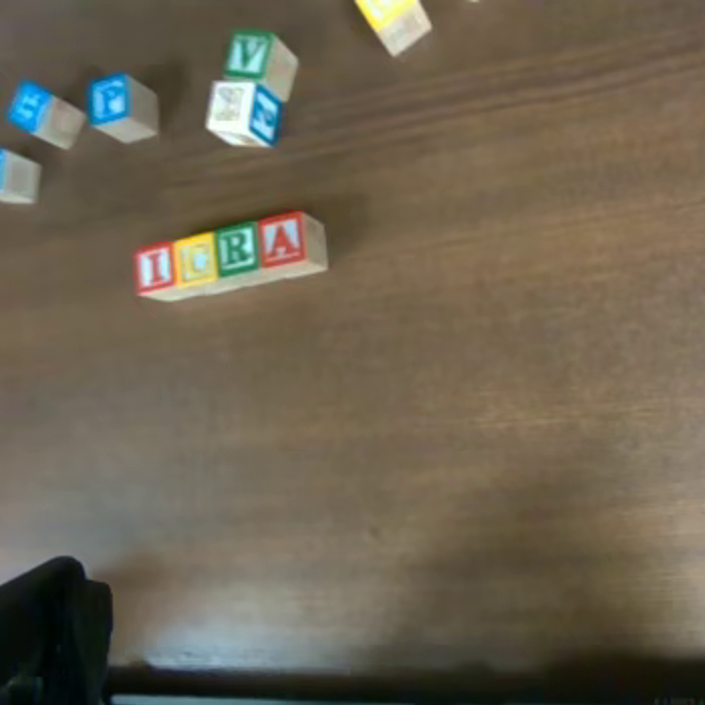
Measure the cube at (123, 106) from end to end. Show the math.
True span ≈ 4.3 cm
Edge pixels: (123, 75), (123, 142)
Span in the image = 142 − 75 = 67 px
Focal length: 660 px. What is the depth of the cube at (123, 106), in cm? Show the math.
Depth = focal length × true span ÷ span in the image = 660 × 4.3 ÷ 67 = 42.4 cm
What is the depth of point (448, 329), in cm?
38.0
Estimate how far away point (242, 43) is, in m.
0.400
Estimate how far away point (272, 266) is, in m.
0.385
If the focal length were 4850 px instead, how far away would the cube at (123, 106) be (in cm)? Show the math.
Depth = focal length × true span ÷ span in the image = 4850 × 4.3 ÷ 67 = 311.3 cm
